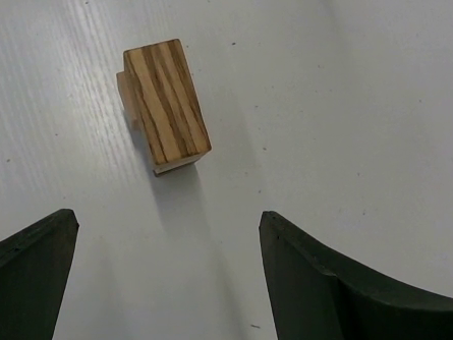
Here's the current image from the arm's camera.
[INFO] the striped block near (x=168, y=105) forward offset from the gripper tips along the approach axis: 7 centimeters.
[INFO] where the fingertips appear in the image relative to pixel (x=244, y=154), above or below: Below.
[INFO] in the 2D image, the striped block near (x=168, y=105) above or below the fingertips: Above.
